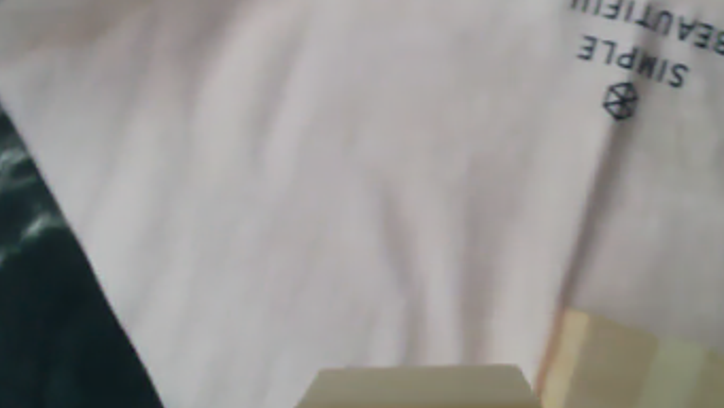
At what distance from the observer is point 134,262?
457 mm

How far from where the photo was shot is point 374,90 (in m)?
0.454

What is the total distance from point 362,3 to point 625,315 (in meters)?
0.192

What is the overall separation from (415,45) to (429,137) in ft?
0.145

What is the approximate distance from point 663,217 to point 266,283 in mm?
189

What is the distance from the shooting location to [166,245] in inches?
17.98

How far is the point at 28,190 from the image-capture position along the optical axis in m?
0.463

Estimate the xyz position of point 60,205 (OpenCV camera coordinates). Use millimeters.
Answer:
(-140, 0, 462)

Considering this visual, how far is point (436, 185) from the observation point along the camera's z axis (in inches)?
17.70

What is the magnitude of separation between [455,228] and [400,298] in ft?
0.137

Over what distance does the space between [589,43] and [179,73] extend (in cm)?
19.4

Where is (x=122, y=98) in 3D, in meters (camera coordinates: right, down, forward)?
(-0.112, -0.050, 0.462)

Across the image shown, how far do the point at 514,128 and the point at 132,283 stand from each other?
19.3 centimetres

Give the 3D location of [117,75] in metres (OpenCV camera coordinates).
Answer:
(-0.115, -0.061, 0.463)

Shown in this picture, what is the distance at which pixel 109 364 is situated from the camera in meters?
0.455

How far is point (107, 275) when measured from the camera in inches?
18.03

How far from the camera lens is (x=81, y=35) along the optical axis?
464 mm

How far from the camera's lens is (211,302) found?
453mm
